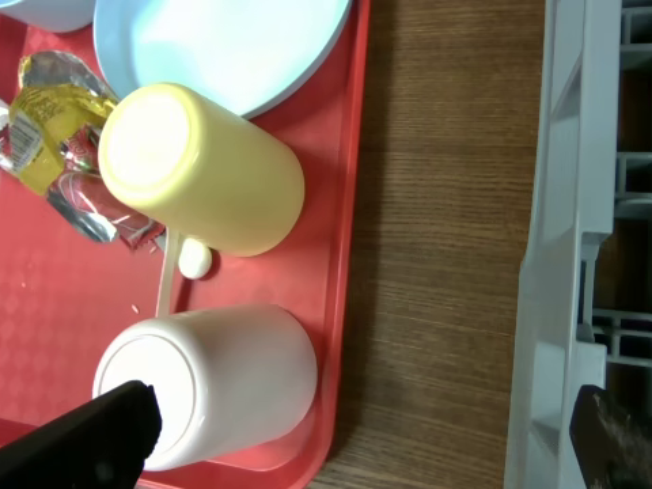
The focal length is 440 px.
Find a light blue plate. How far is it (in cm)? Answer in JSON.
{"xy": [237, 48], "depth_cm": 28.0}
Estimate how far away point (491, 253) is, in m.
0.222
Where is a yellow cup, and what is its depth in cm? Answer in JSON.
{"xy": [197, 169], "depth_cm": 17.9}
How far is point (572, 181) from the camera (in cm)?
13.5
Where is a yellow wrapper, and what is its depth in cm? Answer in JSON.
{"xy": [53, 110], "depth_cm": 24.9}
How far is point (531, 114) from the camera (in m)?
0.228
